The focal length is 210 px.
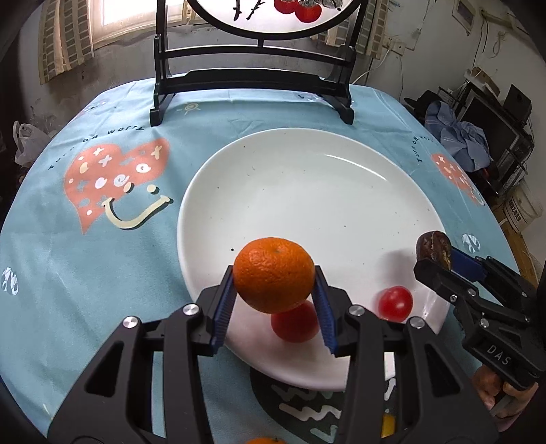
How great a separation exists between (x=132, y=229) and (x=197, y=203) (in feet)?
0.235

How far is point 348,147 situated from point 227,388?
0.886ft

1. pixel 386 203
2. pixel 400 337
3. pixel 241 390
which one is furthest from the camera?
pixel 386 203

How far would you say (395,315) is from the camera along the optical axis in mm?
124

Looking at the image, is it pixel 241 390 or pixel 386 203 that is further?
pixel 386 203

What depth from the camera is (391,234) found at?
0.195 meters

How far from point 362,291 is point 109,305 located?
0.206 metres

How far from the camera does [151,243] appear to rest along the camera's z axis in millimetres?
155

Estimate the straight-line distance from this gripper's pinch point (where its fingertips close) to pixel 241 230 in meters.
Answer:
0.056

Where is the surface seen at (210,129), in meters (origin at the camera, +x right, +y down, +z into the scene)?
(-0.085, -0.118, 0.259)

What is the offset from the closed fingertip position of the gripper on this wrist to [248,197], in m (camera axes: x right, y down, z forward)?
(-0.022, -0.052, 0.064)

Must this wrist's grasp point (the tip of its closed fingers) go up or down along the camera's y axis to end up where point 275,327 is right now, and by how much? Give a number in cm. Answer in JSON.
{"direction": "down", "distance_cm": 3.1}

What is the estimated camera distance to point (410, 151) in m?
0.314

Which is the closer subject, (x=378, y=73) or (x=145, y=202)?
(x=145, y=202)

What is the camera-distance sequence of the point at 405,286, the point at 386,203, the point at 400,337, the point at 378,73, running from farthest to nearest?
the point at 378,73, the point at 386,203, the point at 405,286, the point at 400,337

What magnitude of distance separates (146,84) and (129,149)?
1.027ft

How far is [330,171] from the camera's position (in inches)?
9.14

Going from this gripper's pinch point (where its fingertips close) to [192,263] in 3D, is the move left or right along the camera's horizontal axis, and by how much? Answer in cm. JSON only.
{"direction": "left", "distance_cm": 5.2}

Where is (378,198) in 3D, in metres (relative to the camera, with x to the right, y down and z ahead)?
(0.123, -0.021, 0.224)

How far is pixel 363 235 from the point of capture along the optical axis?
0.623ft

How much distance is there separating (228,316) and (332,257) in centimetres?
10.9

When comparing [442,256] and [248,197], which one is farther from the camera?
[248,197]

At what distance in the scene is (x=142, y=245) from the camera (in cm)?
15.2

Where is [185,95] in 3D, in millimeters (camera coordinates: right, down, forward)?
(-172, -236, 336)

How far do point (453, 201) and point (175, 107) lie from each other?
1.626 feet

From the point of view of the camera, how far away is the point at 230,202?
0.185 m

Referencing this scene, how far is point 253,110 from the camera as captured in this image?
31.5 cm
